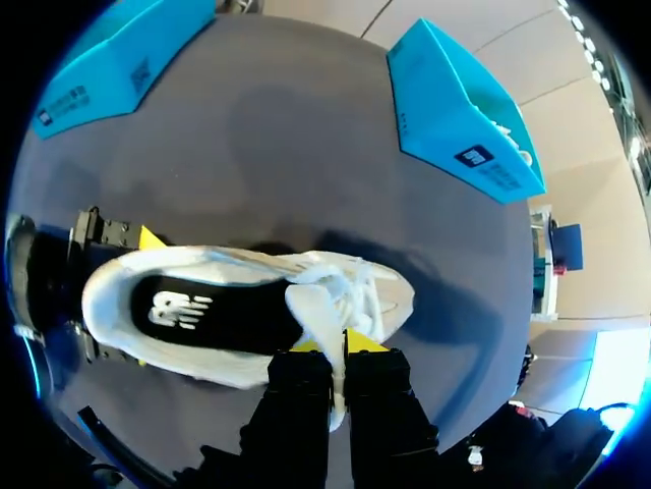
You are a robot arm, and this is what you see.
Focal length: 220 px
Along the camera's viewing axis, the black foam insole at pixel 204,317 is 146 mm out.
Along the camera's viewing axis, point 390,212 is 275 mm out.
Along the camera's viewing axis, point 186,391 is 153 mm out.
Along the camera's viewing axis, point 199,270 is 144 mm out.
